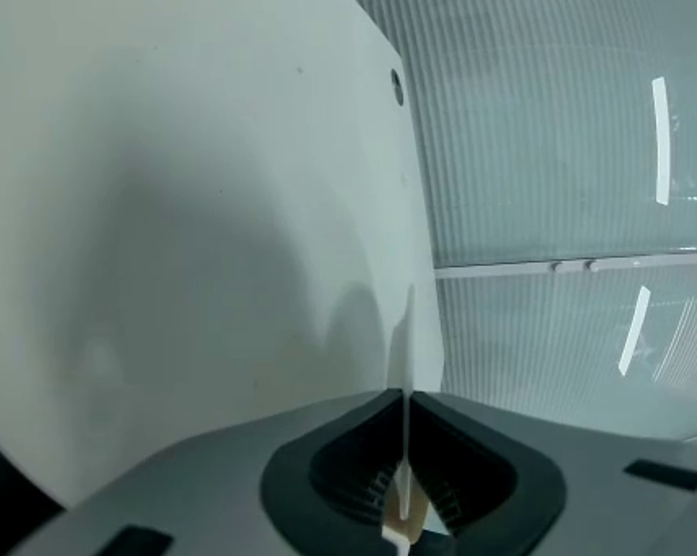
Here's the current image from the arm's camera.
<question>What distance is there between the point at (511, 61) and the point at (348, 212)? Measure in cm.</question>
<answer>57.8 cm</answer>
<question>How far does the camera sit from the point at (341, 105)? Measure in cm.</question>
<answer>20.4 cm</answer>
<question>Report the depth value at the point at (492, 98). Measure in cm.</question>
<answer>42.7 cm</answer>
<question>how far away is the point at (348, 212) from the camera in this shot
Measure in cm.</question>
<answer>21.5 cm</answer>
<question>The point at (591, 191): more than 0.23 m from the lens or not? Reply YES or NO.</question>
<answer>YES</answer>
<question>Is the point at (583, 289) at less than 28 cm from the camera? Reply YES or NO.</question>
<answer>NO</answer>
